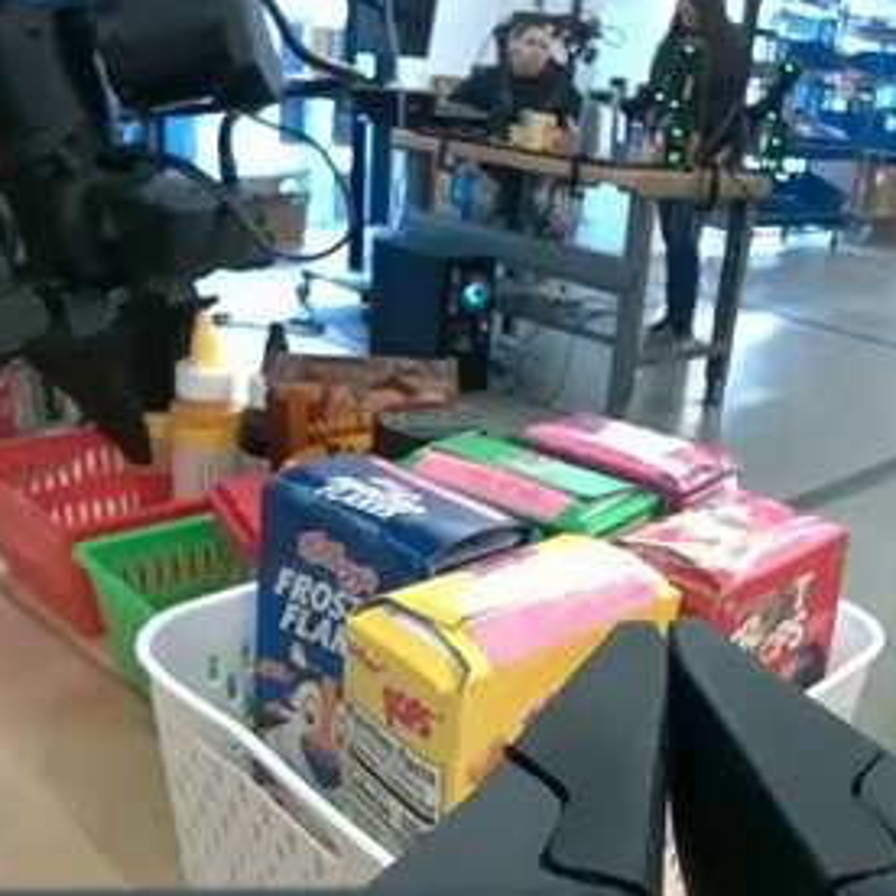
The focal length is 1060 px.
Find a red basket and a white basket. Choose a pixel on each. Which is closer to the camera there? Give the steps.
Red basket: pixel (76, 469), depth ≈ 49.7 cm
White basket: pixel (271, 839), depth ≈ 25.4 cm
Comparison: 25.4 < 49.7
Answer: white basket
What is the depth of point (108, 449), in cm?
50.5
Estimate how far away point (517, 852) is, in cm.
6.2
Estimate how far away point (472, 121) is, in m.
2.793
